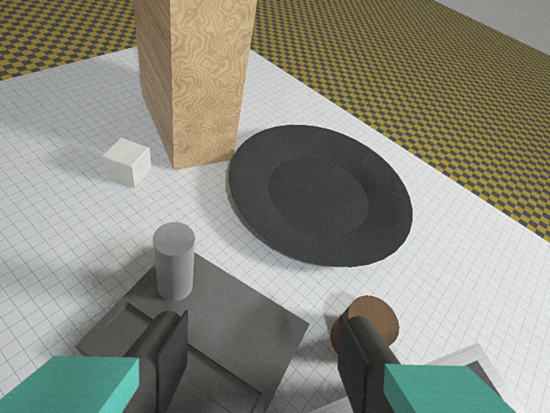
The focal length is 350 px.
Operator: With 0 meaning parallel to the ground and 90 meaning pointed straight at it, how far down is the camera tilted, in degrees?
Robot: 48
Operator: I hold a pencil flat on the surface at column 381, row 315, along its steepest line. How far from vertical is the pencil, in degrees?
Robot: 90
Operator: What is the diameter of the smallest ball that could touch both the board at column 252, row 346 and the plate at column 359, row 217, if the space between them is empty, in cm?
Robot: 4.0
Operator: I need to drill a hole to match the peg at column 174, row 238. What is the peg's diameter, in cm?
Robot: 2.3
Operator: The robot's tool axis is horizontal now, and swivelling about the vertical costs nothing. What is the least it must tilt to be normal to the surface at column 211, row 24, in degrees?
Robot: 0
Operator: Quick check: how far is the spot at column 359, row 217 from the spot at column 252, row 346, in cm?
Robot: 16.5
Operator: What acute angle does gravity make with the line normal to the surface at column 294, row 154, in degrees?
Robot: 22
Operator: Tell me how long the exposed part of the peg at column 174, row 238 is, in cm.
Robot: 5.9
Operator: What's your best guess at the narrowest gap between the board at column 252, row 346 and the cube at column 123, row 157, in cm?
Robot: 7.4
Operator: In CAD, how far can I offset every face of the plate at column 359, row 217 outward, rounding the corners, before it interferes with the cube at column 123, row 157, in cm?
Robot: 7.1
